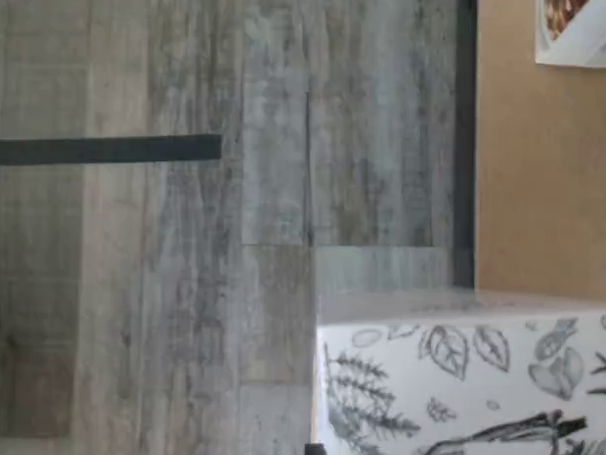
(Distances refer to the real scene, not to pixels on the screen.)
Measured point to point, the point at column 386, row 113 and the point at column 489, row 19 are ten centimetres apart.
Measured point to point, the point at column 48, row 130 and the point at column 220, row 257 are sixteen centimetres apart.
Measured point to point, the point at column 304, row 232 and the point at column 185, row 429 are sixteen centimetres apart.
